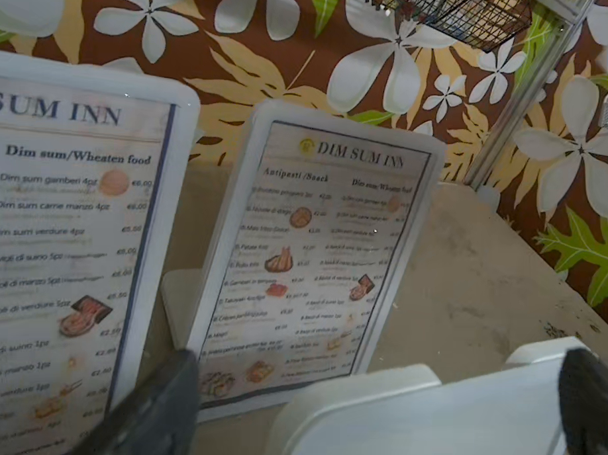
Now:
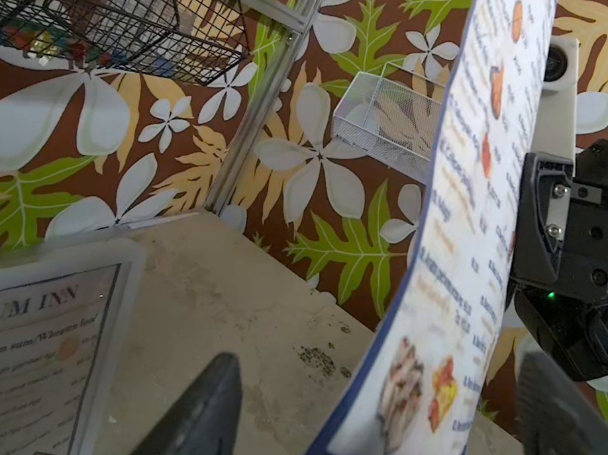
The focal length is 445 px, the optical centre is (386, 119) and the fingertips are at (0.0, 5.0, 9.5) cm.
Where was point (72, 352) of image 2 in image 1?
[395, 209]
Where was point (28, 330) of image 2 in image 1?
[376, 177]
